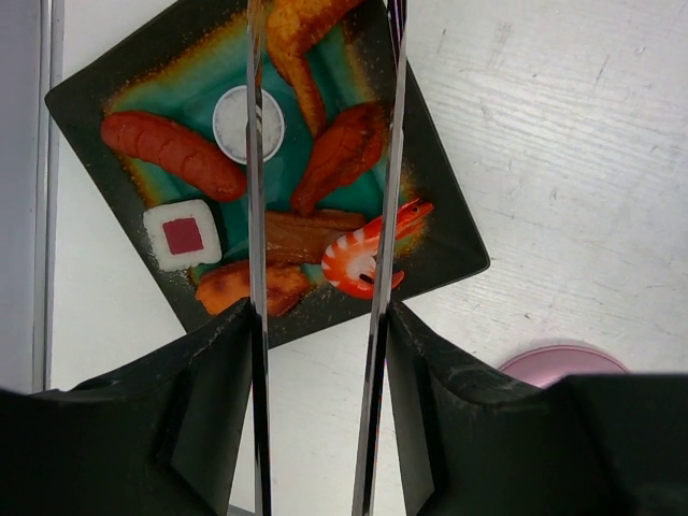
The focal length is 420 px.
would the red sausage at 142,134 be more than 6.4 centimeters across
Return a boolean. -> False
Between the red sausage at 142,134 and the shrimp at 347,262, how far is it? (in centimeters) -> It comes to 13.9 centimeters.
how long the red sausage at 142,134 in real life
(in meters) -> 0.091 meters or so.
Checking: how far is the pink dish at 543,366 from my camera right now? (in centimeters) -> It's roughly 27.4 centimeters from the lens.
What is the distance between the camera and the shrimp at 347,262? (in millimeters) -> About 249 millimeters from the camera.
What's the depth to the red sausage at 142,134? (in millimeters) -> Its depth is about 240 millimeters.
